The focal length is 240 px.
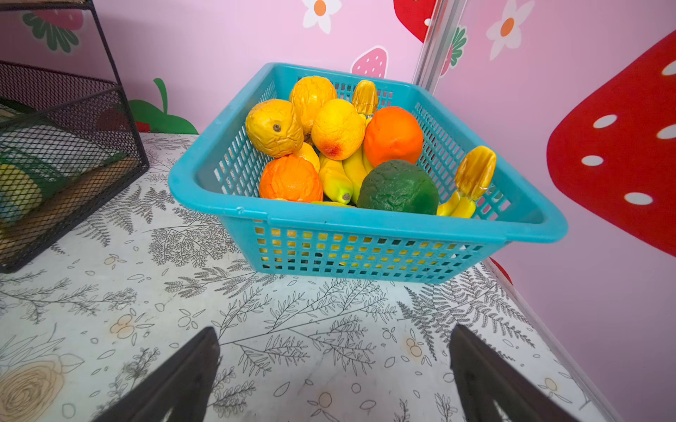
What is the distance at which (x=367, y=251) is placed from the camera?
0.177 m

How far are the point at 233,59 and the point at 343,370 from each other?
1.385ft

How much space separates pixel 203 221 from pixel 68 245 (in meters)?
0.109

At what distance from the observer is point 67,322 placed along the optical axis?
168 mm

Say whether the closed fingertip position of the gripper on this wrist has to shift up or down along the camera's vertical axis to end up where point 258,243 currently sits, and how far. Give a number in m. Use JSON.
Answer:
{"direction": "up", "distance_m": 0.025}

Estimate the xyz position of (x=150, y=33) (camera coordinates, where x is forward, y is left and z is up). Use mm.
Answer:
(338, 263, 231)

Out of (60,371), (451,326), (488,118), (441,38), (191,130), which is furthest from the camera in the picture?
(191,130)

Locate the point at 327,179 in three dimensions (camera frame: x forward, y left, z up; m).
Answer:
(0.262, 0.007, 0.027)

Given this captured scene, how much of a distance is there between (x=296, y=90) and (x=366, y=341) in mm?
297

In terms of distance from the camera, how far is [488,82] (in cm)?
32.8

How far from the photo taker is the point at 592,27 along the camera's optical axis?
8.62 inches

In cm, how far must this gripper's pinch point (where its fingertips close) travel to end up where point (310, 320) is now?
10.8

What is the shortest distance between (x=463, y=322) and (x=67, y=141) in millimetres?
424

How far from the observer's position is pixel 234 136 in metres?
0.206

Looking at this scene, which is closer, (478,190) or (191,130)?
(478,190)

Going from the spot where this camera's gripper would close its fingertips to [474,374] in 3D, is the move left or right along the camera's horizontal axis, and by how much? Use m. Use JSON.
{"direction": "right", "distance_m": 0.048}

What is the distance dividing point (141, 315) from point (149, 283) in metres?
0.027

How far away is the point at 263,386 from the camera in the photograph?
0.157m

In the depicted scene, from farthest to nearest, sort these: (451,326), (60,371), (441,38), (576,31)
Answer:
(441,38) > (576,31) > (451,326) > (60,371)

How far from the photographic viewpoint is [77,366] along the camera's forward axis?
5.95 inches

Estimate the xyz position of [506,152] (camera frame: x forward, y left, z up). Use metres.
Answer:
(0.304, -0.222, 0.064)

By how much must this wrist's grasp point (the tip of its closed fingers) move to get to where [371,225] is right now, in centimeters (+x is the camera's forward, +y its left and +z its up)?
(3.8, -2.2, 4.0)

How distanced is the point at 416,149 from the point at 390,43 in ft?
0.784

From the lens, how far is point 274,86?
1.243 feet

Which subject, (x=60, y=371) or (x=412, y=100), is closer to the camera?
(x=60, y=371)

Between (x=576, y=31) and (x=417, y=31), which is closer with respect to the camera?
(x=576, y=31)

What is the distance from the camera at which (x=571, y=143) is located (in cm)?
23.6
